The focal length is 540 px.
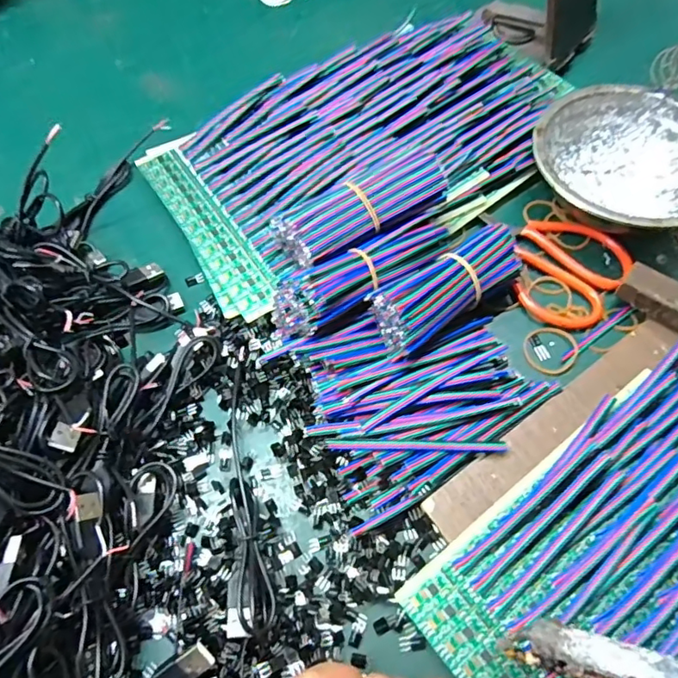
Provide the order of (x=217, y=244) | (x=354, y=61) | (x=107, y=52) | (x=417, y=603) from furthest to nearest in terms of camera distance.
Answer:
(x=107, y=52) → (x=354, y=61) → (x=217, y=244) → (x=417, y=603)

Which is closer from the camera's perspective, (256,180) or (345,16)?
(256,180)

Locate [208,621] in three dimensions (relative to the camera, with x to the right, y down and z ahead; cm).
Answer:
(-6.2, 13.5, 25.7)

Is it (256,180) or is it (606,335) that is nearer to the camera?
(606,335)

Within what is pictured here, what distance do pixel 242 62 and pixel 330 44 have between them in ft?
0.262

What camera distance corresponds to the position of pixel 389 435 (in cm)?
29.0

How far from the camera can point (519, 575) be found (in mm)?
258

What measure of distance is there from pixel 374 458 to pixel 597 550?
0.119m

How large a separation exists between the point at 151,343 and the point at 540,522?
252 mm

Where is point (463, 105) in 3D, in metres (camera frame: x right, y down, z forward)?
(0.091, -0.170, 0.394)

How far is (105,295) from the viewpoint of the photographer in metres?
0.352

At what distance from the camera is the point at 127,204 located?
412 millimetres

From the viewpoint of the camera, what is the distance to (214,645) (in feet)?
0.826

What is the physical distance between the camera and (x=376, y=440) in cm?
28.8

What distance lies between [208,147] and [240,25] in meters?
0.175

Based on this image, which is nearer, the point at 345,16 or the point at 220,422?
the point at 220,422

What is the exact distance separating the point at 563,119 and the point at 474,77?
0.081m

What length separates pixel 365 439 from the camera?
287 mm

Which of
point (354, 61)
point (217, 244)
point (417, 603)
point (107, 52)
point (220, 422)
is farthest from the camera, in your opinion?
point (107, 52)

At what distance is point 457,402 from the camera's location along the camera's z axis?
11.79 inches

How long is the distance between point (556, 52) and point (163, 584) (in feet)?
1.549

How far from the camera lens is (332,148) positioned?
38.9 cm

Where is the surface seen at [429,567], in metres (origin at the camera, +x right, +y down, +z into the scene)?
(0.045, 0.113, 0.264)
